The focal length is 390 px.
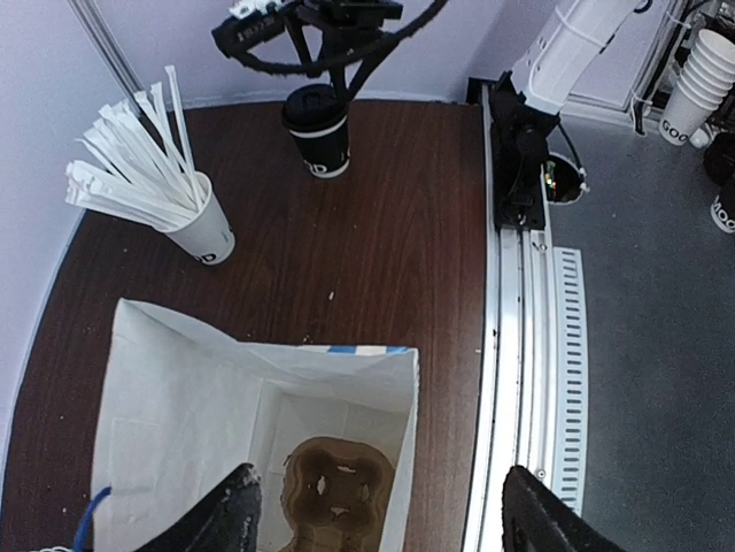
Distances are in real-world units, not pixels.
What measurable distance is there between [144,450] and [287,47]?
2.139 ft

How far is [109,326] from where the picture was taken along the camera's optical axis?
47.5 cm

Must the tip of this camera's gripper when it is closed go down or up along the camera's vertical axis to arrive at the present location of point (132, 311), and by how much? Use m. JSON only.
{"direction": "up", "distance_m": 0.041}

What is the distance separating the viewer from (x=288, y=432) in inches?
15.74

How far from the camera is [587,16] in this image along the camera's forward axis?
268mm

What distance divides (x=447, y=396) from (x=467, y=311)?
0.103 meters

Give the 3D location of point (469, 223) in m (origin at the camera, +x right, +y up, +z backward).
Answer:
(0.119, 0.083, -0.491)

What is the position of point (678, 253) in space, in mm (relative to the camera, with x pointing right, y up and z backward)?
(436, 49, -443)

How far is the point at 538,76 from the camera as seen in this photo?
0.345 metres

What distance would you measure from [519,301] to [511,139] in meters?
0.192

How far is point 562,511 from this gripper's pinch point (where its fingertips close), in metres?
0.047

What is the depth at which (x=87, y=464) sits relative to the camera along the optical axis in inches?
15.38

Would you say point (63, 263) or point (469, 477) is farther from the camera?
point (63, 263)

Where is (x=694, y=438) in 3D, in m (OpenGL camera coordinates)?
(0.390, -0.186, -0.341)

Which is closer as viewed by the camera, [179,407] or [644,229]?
[179,407]

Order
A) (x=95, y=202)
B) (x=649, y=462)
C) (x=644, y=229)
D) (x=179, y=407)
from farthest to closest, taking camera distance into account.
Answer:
(x=644, y=229) > (x=649, y=462) > (x=95, y=202) > (x=179, y=407)

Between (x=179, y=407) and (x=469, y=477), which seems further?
(x=469, y=477)

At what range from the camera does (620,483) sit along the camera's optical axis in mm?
337

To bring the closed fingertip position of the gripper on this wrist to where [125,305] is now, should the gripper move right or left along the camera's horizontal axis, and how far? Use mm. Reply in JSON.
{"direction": "left", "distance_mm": 129}

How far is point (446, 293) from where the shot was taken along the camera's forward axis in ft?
1.490

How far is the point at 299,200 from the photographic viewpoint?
1.736 ft

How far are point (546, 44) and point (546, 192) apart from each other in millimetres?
222

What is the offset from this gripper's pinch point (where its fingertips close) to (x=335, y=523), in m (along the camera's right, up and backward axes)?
(-0.042, -0.178, -0.237)

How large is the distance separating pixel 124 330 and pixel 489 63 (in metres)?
0.659

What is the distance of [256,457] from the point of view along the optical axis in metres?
0.347

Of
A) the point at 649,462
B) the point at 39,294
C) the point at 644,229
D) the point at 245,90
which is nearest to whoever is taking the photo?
the point at 649,462

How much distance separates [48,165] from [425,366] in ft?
2.367
